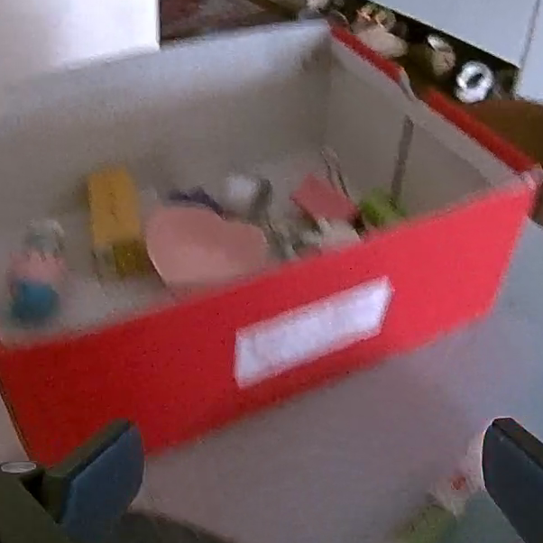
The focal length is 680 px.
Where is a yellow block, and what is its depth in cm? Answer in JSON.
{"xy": [115, 218], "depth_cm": 39.4}
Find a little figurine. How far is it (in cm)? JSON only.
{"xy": [38, 272], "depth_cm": 36.1}
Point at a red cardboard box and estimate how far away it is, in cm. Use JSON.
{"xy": [268, 326], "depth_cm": 28.9}
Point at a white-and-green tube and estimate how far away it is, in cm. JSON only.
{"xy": [430, 534], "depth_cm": 28.2}
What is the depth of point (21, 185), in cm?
40.4
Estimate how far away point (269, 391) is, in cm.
33.0
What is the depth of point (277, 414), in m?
0.345
